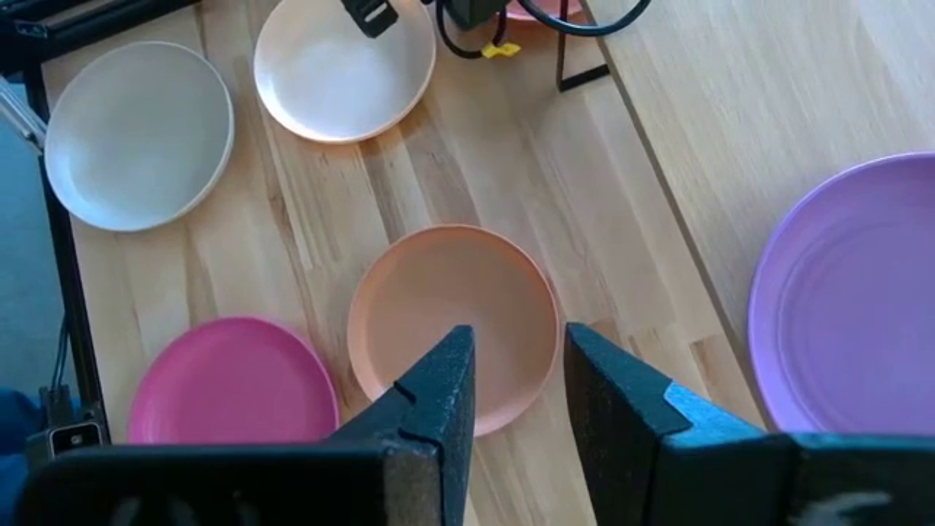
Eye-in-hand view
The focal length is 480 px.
**Question:** Is the gripper located right or left of the tan-pink plate at x=453, y=278 in the camera view?
**Answer:** right

**Question:** To get the magenta plate at x=235, y=386 onto the purple plate at x=842, y=294, is the required image direction down or up?
**Answer:** up

**Question:** For the tan-pink plate at x=453, y=278, the stationary target, which direction must the purple plate at x=842, y=294 be moved horizontally in the image?
**Answer:** left

**Question:** Would a person carrying the magenta plate at x=235, y=386 over to the tan-pink plate at x=453, y=278 have to move it toward the right or the left side of the photo?
**Answer:** right

**Question:** The purple plate at x=842, y=294 stays put; to reach it, must the tan-pink plate at x=453, y=278 move farther from the camera or closer to it?
**Answer:** closer

**Question:** In the image, to move the tan-pink plate at x=453, y=278 to the magenta plate at x=235, y=386, is the direction down or up?
**Answer:** down

**Question:** Judging by depth from the camera, is the magenta plate at x=235, y=386 closer or farther than the purple plate at x=842, y=294?
**Answer:** farther

